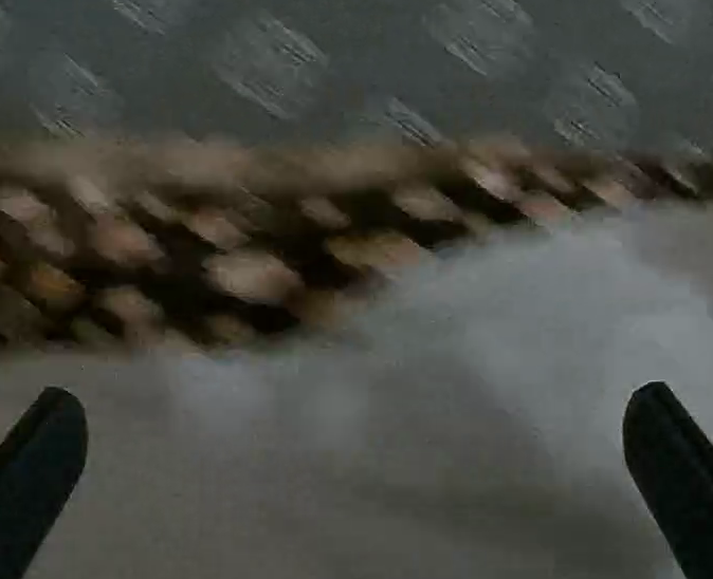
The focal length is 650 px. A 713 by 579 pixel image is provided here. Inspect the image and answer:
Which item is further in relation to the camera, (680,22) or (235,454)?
(680,22)

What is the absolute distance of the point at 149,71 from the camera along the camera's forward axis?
0.54m

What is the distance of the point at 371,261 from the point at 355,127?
17.4 cm

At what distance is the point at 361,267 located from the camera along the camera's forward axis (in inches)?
17.18

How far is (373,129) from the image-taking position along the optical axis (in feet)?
1.86

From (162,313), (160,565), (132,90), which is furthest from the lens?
(132,90)

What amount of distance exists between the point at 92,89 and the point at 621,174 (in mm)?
485

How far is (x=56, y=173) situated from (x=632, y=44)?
0.53 meters

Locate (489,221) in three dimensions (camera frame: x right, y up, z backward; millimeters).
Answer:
(99, 50, -484)

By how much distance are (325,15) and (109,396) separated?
36.7 cm

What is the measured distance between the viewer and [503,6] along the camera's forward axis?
524 millimetres

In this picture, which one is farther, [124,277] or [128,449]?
[124,277]

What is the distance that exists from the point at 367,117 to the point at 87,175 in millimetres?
247

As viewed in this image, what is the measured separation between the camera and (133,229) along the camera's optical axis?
456 millimetres

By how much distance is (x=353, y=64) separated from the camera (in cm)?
54.2

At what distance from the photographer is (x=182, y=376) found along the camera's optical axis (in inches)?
13.21

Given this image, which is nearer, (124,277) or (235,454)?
(235,454)

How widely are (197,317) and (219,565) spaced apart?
6.92 inches

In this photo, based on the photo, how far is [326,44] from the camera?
534mm

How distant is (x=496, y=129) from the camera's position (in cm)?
56.8

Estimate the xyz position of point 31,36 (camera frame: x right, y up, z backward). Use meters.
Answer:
(-0.299, 0.224, -0.516)

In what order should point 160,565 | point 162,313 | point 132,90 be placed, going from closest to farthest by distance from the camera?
1. point 160,565
2. point 162,313
3. point 132,90

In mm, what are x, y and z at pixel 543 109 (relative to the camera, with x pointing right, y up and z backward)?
(169, 160, -560)
